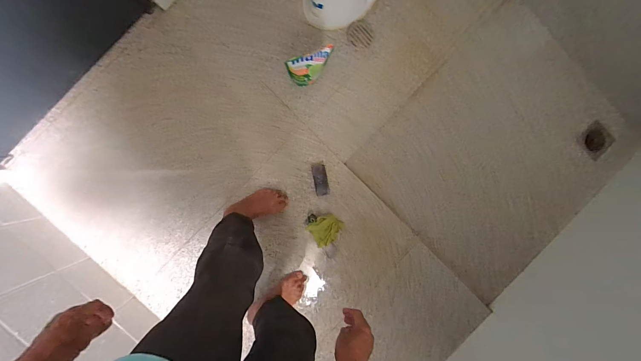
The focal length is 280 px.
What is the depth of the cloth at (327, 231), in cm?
99.9
